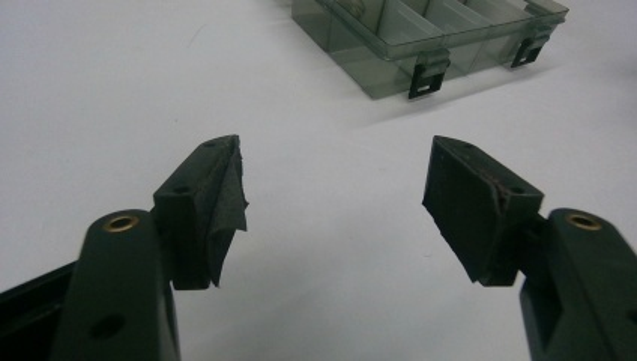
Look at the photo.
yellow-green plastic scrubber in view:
No
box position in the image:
[428, 38]
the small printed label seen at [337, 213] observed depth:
Not in the image
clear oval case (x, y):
Not in this picture
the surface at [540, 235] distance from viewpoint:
8 cm
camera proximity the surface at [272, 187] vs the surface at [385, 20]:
The surface at [272, 187]
